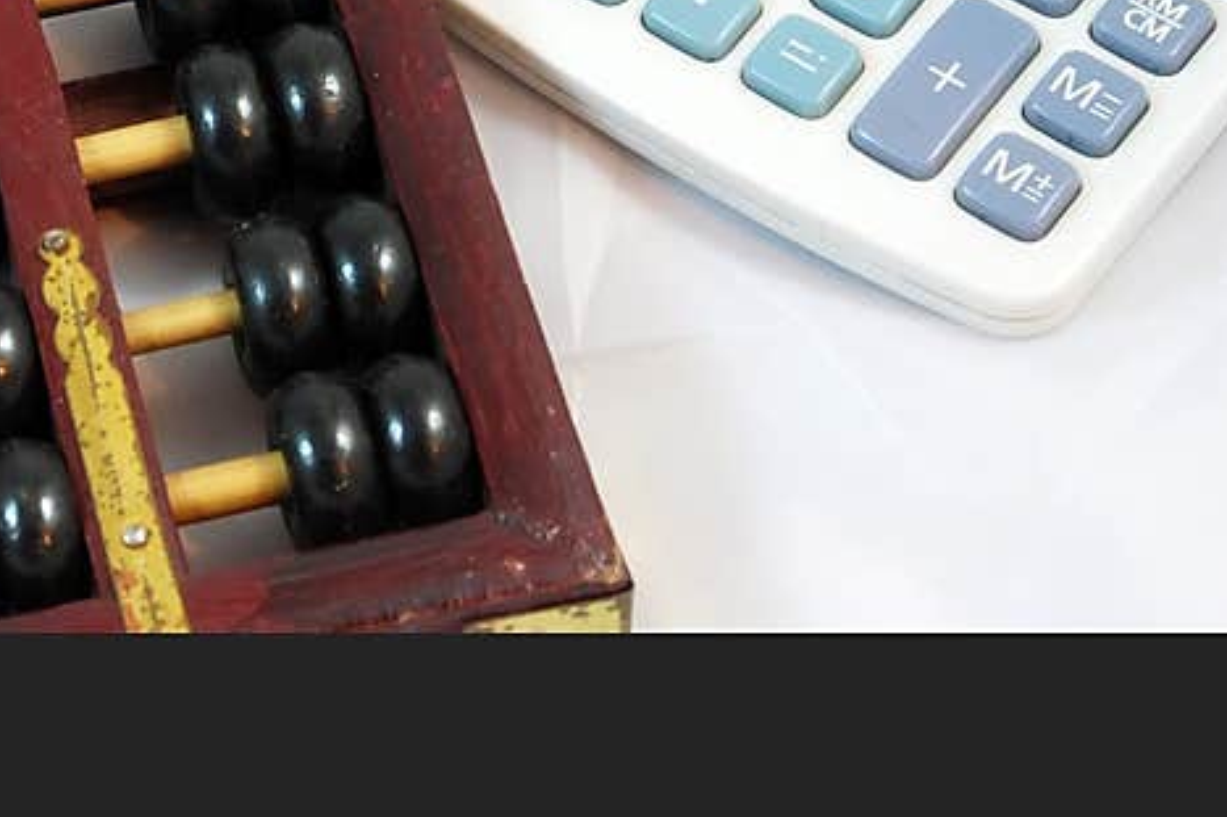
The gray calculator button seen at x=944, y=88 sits 22 inches from the camera.
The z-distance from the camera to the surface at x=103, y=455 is 21 inches.
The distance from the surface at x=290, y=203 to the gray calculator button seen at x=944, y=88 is 3 inches.
